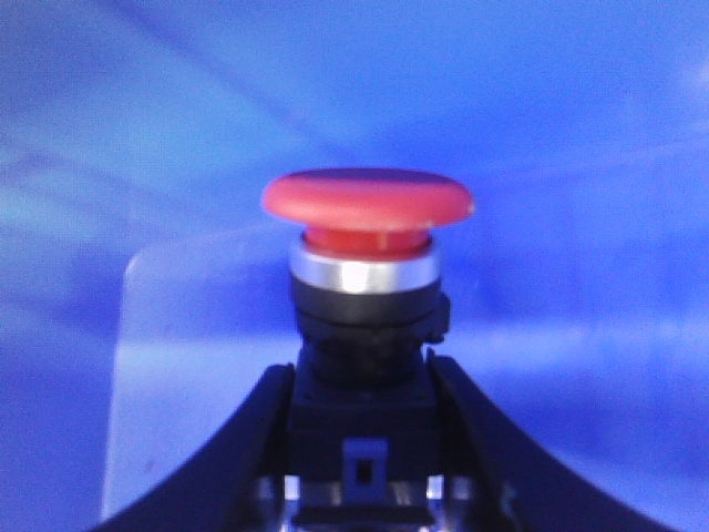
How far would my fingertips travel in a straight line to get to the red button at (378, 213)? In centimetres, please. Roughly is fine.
around 5 centimetres

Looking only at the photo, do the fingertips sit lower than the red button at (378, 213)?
yes

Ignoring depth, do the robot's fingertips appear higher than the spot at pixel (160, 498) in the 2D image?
yes

